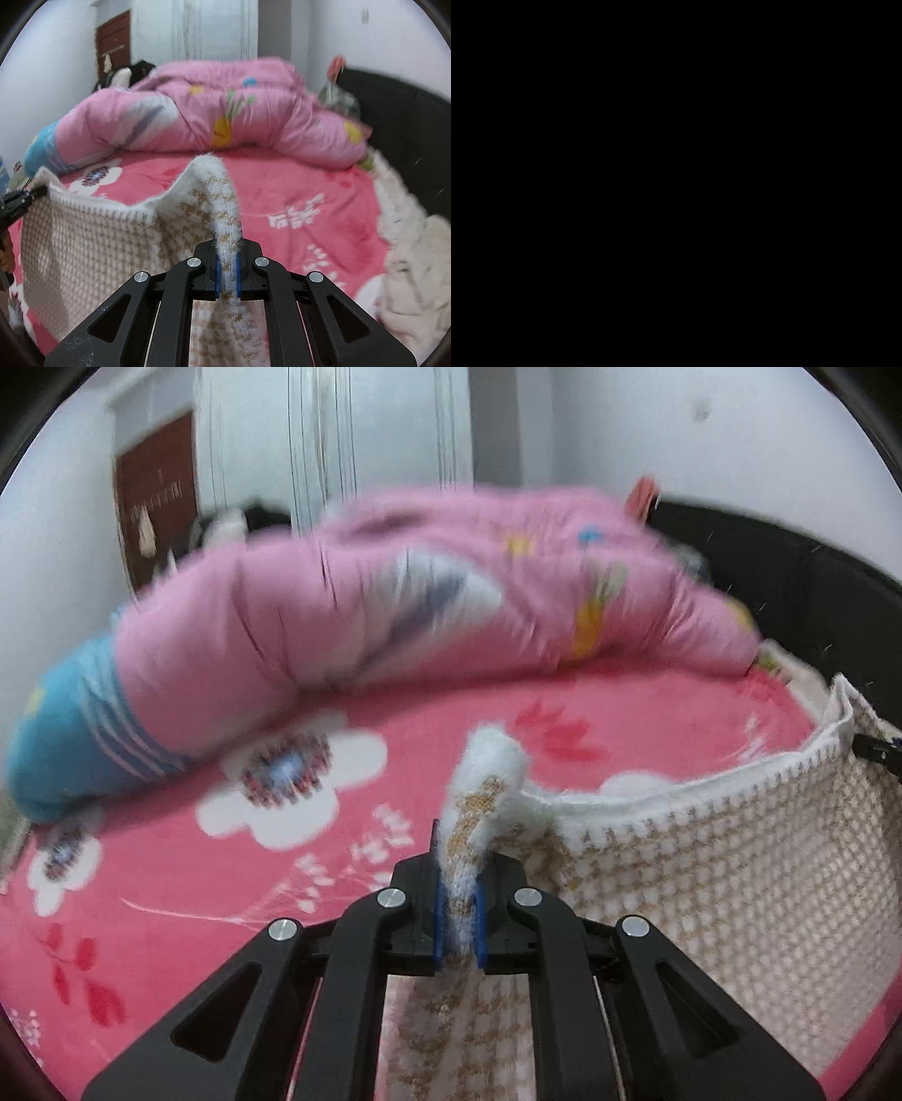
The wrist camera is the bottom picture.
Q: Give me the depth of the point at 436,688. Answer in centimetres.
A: 53.3 centimetres.
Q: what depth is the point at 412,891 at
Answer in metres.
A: 0.086 metres.
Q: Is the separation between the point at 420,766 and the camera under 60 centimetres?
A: Yes.
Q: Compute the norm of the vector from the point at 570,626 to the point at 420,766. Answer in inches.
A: 12.9 inches.
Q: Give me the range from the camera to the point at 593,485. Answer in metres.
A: 1.467 metres.
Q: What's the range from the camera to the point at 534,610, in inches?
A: 19.0 inches.
